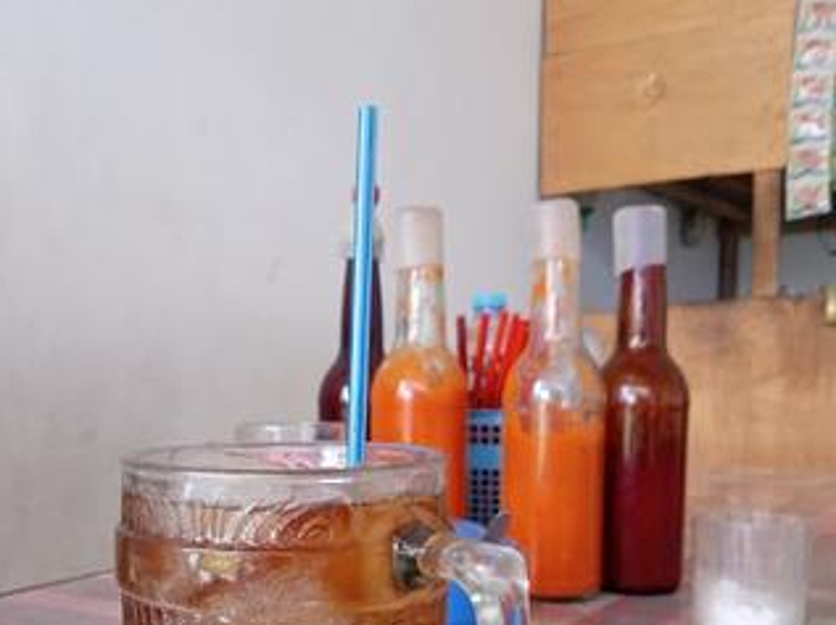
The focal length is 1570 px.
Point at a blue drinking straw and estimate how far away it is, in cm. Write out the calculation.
Location: (362, 286)
Edges: (354, 465), (367, 104)
Apparent span = sqrt((367 - 354)**2 + (465 - 104)**2) = 361 px
True span ~ 10.9 cm
Distance = focal length * true span / apparent span = 1570 * 10.9 / 361 = 47.4 cm
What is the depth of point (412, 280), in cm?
78.7
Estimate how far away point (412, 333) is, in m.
0.810
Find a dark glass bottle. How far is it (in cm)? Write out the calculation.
Location: (644, 417)
Edges: (642, 207), (644, 592)
Apparent span = sqrt((644 - 642)**2 + (592 - 207)**2) = 385 px
True span ~ 20.5 cm
Distance = focal length * true span / apparent span = 1570 * 20.5 / 385 = 83.6 cm
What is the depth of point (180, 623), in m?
0.439
